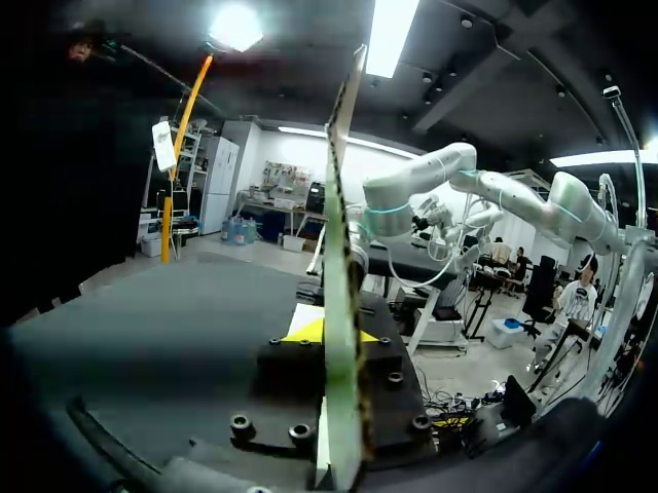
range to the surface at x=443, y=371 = 130 centimeters.
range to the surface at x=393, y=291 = 258 centimeters.
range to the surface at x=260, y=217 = 450 centimeters.
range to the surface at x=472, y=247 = 157 centimeters.
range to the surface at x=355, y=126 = 430 centimeters.
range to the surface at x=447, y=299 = 173 centimeters.
